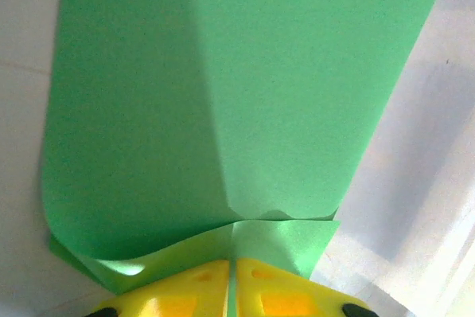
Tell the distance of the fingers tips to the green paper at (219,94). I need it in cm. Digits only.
5.5
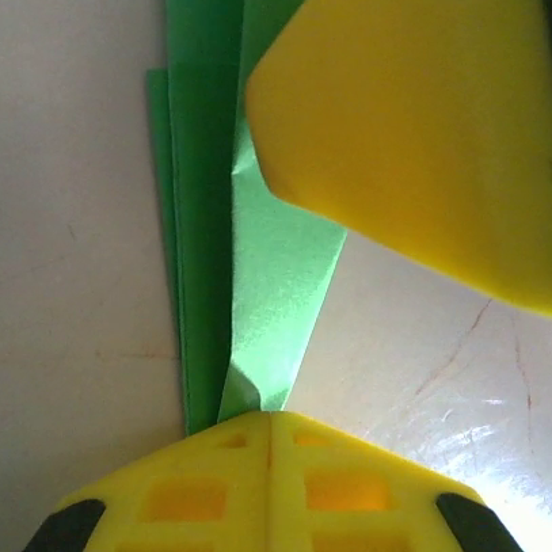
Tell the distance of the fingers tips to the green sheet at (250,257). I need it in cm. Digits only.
3.4
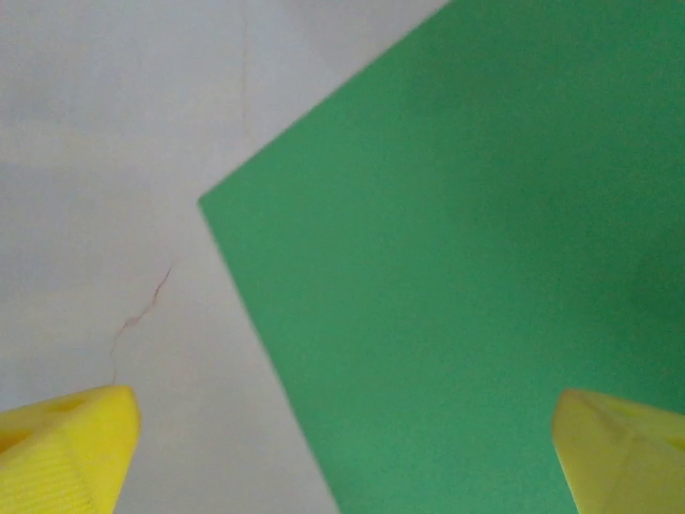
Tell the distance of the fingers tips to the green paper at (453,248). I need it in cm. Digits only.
5.7
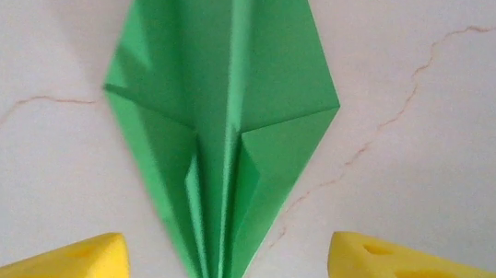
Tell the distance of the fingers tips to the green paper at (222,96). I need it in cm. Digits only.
8.6
